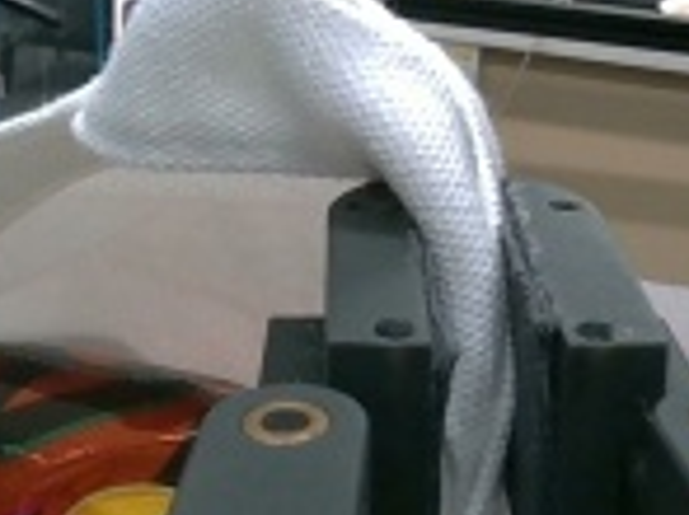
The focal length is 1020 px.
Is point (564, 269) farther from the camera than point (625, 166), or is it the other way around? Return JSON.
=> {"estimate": "point (625, 166)"}
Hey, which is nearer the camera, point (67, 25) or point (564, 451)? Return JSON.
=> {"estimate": "point (564, 451)"}
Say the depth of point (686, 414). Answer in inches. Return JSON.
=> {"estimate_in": 2.8}
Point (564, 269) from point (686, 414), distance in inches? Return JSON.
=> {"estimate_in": 0.8}
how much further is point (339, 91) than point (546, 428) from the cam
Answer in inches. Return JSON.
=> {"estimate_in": 0.9}
